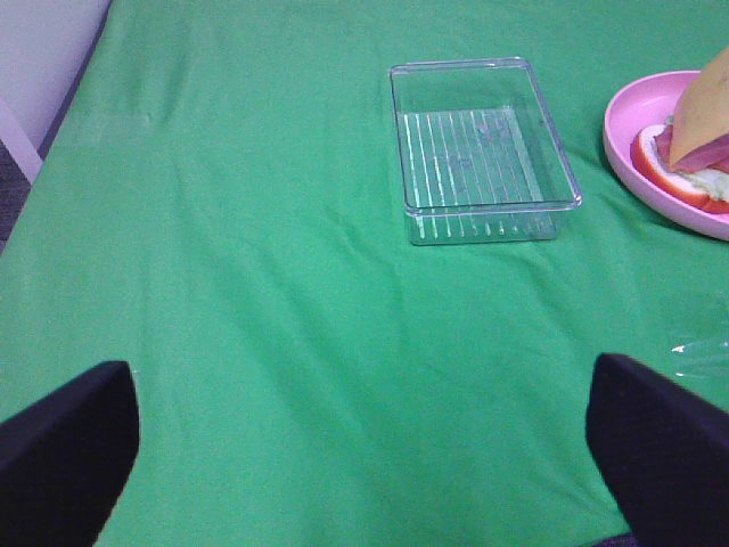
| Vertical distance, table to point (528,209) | 4 cm |
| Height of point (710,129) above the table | 7 cm |
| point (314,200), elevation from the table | 0 cm |
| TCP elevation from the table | 24 cm |
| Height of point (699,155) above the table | 4 cm |
